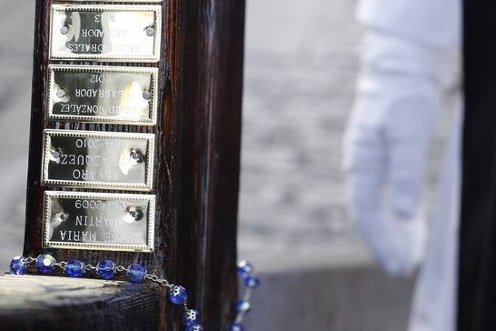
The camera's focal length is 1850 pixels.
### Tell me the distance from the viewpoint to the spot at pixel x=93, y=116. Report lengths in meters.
~1.009 meters

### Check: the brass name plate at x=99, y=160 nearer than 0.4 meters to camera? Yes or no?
no

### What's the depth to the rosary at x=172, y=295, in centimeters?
~98.1 centimeters

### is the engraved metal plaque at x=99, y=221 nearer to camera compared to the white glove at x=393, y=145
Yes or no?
yes

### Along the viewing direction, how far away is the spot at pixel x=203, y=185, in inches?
~40.9 inches

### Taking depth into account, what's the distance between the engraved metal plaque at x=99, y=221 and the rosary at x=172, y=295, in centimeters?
~5.8 centimeters

